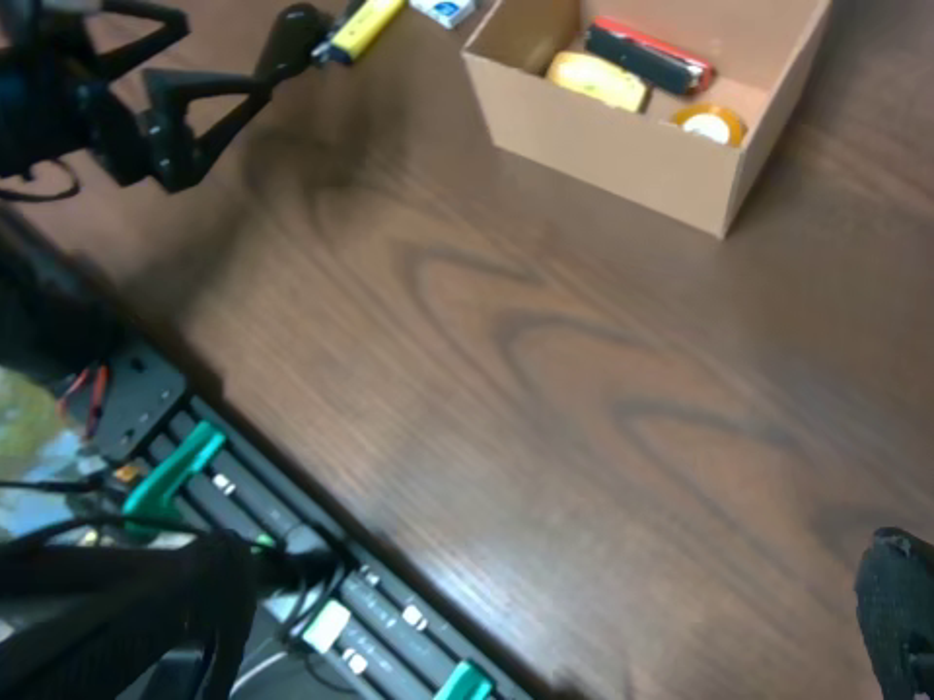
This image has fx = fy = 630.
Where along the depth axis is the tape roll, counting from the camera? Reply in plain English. Around 44.7 centimetres.
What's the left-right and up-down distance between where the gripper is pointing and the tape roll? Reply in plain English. Shift 12.2 centimetres right and 3.3 centimetres up.
